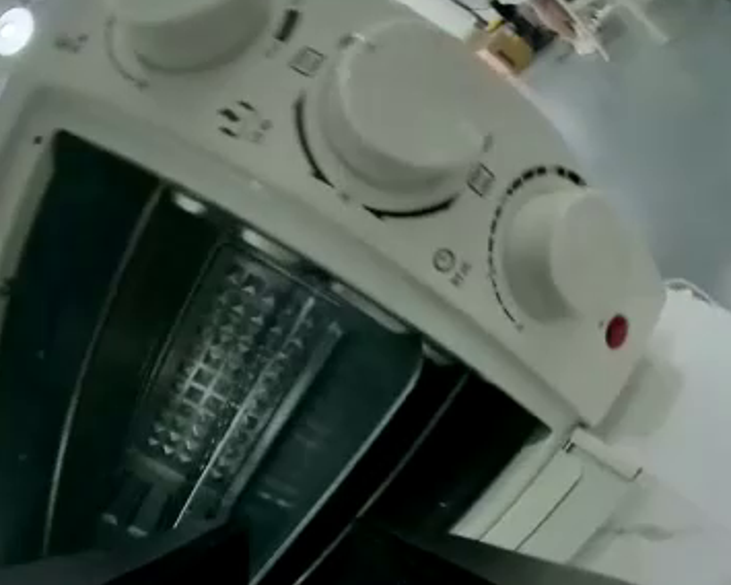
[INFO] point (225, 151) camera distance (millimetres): 74
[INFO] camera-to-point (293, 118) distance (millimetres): 76
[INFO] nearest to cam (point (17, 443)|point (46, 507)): point (17, 443)
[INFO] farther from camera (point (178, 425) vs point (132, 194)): point (178, 425)
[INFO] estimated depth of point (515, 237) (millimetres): 90
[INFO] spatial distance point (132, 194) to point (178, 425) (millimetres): 302
